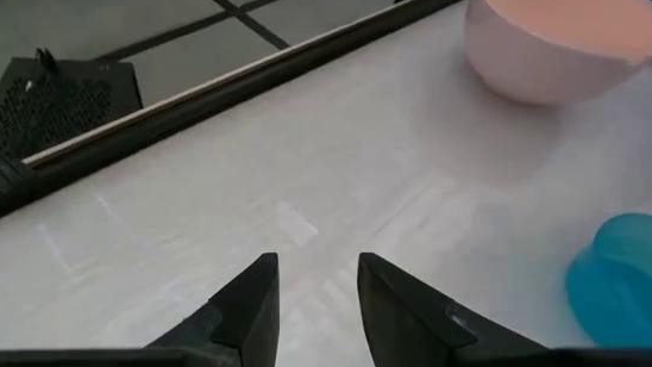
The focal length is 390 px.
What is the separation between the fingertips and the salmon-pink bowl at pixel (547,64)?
38.6 centimeters
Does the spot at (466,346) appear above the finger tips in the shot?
no
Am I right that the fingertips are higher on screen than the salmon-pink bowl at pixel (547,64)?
no
